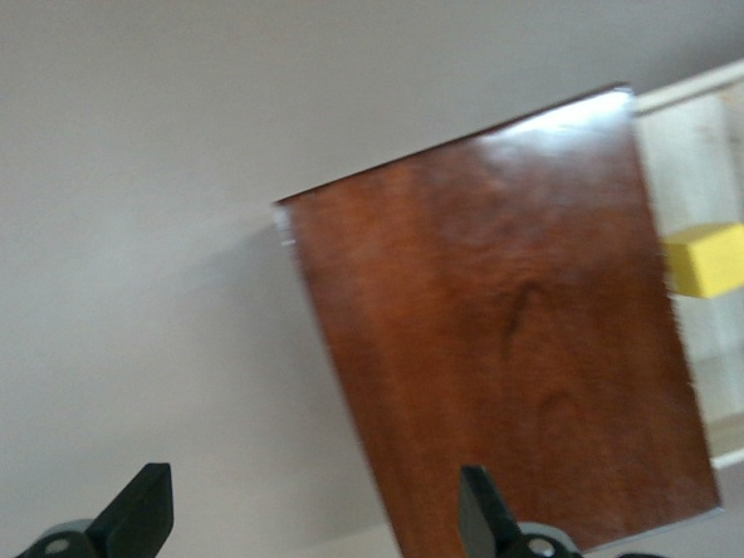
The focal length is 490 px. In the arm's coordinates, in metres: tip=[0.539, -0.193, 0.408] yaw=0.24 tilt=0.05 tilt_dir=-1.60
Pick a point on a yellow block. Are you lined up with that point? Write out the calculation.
Yellow block: at (706, 251)
Spot straight below the gripper: (336, 351)
Error right in the image ≈ 0.304 m
Error up in the image ≈ 0.069 m
Image right, in the arm's axes = (cos(yaw), sin(yaw)) = (cos(0.24), sin(0.24)) = (0.971, 0.238)
Image up, in the arm's axes = (-sin(yaw), cos(yaw)) = (-0.238, 0.971)
Move = error right × image right + error up × image up = 0.304 × (0.971, 0.238) + 0.069 × (-0.238, 0.971) = (0.279, 0.139) m
Goal = tip + move = (0.539, -0.193) + (0.279, 0.139) = (0.818, -0.054) m
Distance to move = √(0.279² + 0.139²) = 0.312 m
Lined up (within 0.02 m)? 0.312 ≥ 0.02, so no
